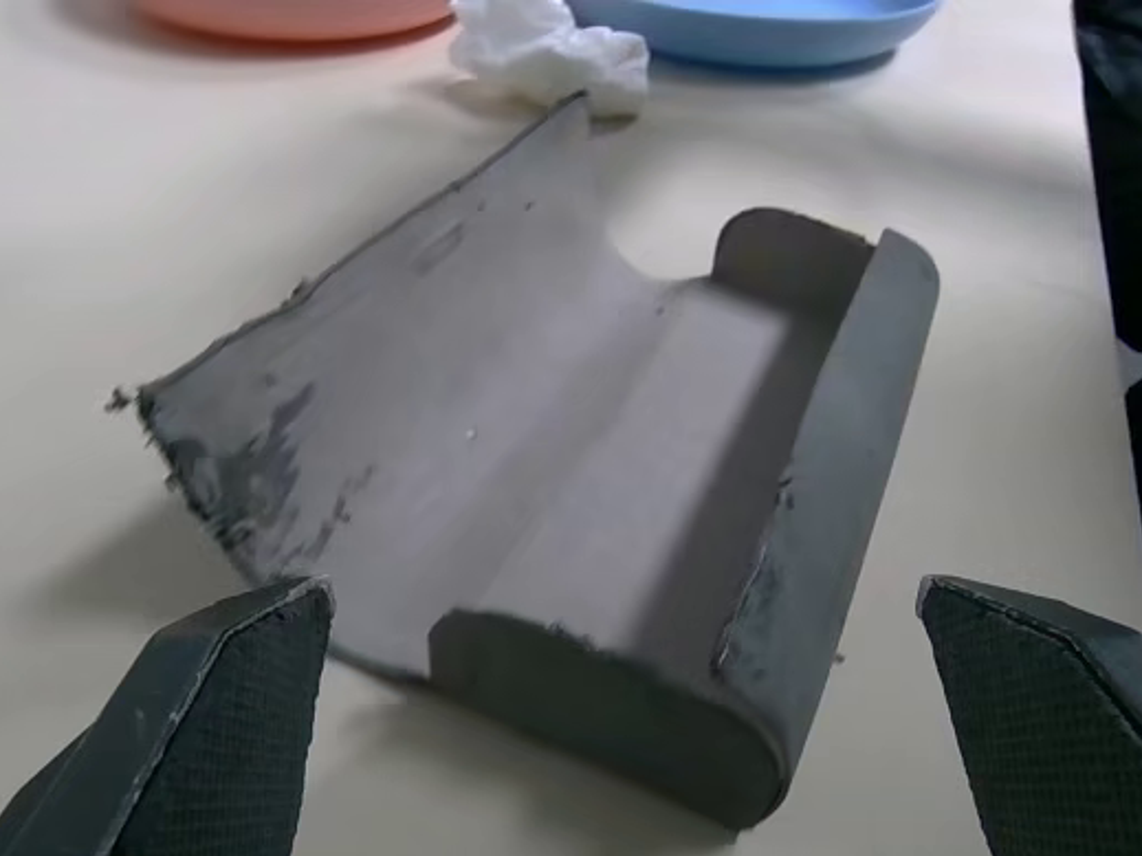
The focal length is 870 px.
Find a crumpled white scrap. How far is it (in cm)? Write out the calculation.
Location: (542, 51)
Edges: (455, 38), (646, 69)
Apparent span = √((646 - 455)² + (69 - 38)²) = 193 px
Actual span ≈ 7.5 cm
Distance = focal length · actual span / apparent span = 870 · 7.5 / 193 = 33.8 cm
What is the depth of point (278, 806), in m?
0.08
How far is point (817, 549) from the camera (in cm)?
14.0
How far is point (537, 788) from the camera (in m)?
0.14
